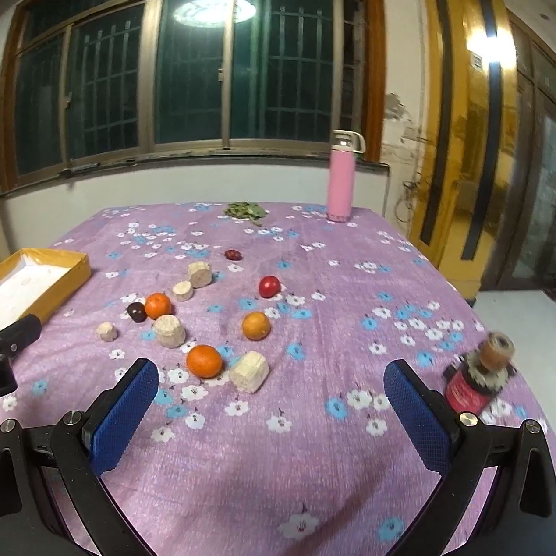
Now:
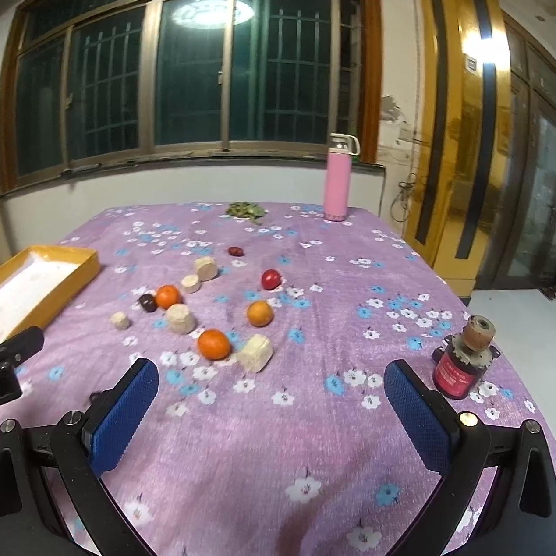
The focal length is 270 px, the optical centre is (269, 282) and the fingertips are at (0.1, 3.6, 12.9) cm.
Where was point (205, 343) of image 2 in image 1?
[195, 359]
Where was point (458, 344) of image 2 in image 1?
[473, 362]
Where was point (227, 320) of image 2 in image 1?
[220, 333]
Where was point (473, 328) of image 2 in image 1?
[491, 347]
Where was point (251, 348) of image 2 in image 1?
[245, 367]
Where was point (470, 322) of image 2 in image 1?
[489, 340]
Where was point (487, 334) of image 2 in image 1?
[506, 354]
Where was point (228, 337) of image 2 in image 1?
[220, 352]
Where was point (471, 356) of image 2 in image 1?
[486, 376]
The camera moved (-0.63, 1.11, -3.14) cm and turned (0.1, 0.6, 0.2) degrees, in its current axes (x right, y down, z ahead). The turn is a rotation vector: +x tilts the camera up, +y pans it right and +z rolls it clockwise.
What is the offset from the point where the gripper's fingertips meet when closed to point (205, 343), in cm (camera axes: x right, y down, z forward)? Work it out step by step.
Same point in image 1: (195, 359)
Lens distortion: too large to triangulate
Depth by eye ≈ 26.8 cm
Right of the camera ≈ -6.6 cm
Down from the camera ≈ 6.3 cm
From the fingertips = (right, down, depth) − fingertips = (-6.6, 6.3, 26.8) − (0.1, 3.6, 12.9) = (-6.7, 2.7, 13.9) cm
Would the fingertips close on that exact spot? no
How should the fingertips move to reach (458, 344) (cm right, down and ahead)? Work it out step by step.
Same point in image 1: (473, 362)
Lens distortion: too large to triangulate
Depth by eye ≈ 22.2 cm
Right of the camera ≈ 19.4 cm
Down from the camera ≈ 6.4 cm
From the fingertips = (right, down, depth) − fingertips = (19.4, 6.4, 22.2) − (0.1, 3.6, 12.9) = (19.3, 2.8, 9.3) cm
Would the fingertips close on that exact spot? no
